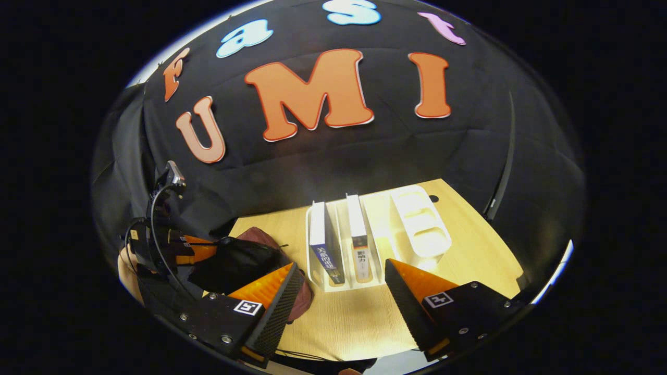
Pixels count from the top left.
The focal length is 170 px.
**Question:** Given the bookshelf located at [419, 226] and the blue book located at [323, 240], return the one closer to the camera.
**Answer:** The blue book.

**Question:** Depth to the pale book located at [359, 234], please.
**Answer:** 12.2 in.

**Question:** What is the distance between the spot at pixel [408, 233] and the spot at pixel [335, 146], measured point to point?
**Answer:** 15.0 in.

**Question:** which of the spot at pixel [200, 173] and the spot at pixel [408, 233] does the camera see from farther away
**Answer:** The spot at pixel [200, 173].

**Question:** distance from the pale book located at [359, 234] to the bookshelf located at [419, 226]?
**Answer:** 7.2 in.

